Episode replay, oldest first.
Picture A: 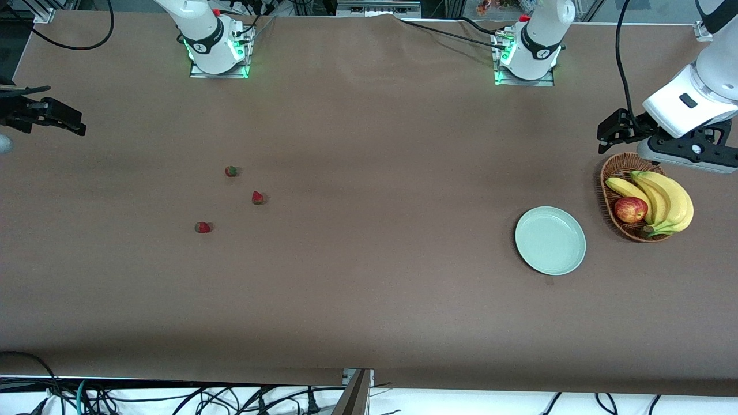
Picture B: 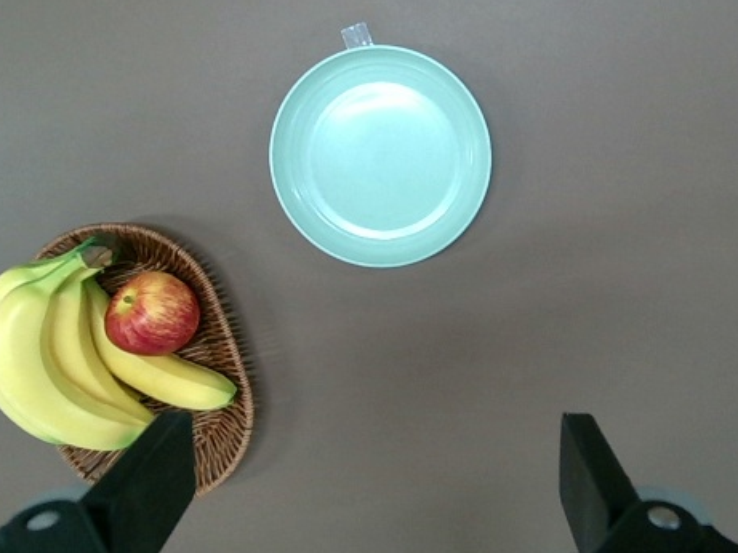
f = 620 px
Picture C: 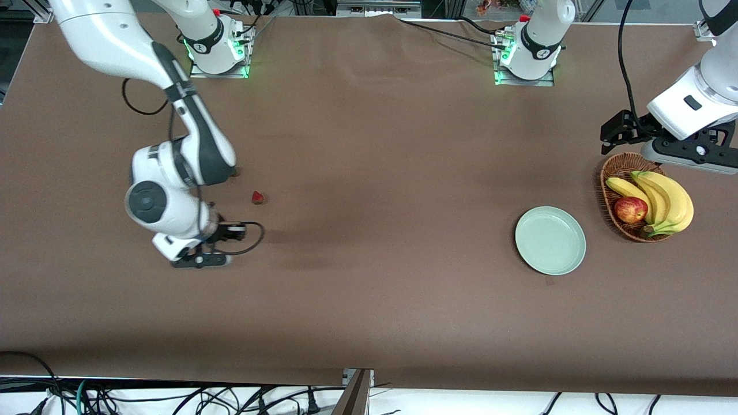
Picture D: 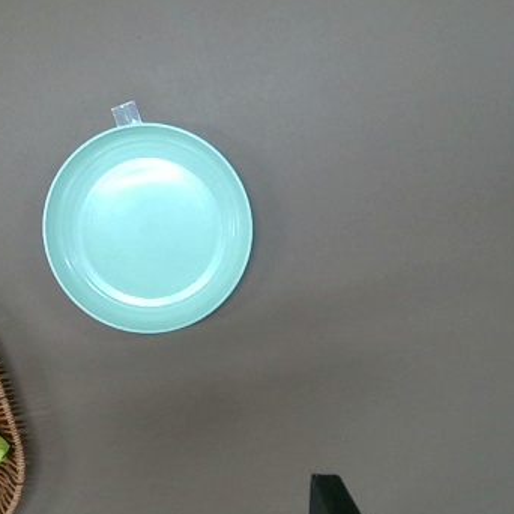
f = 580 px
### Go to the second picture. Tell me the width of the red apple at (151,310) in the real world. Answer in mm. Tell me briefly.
Best guess: 79 millimeters.

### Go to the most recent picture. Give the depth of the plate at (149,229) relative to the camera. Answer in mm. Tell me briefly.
About 568 millimeters from the camera.

